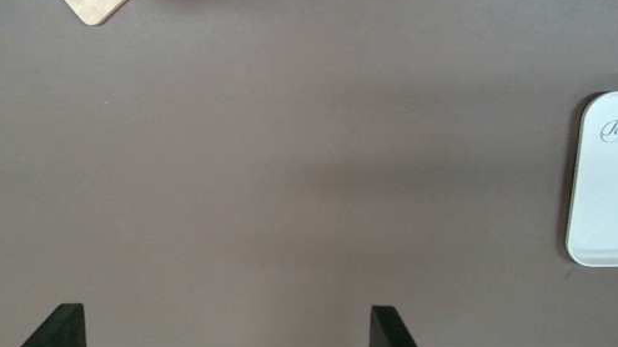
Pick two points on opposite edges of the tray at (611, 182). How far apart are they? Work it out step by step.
Actual size ≈ 22.1 cm
Edges: (609, 92), (609, 266)
Apparent size = 266 − 92 = 174 px
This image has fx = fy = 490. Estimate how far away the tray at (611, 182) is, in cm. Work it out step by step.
Distance = focal length × actual size ÷ apparent size = 490 × 22.1 ÷ 174 = 62.2 cm
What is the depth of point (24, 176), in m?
0.609
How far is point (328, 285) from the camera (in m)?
0.629
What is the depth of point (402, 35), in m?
0.558
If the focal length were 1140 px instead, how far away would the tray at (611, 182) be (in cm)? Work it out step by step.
Distance = focal length × actual size ÷ apparent size = 1140 × 22.1 ÷ 174 = 144.8 cm
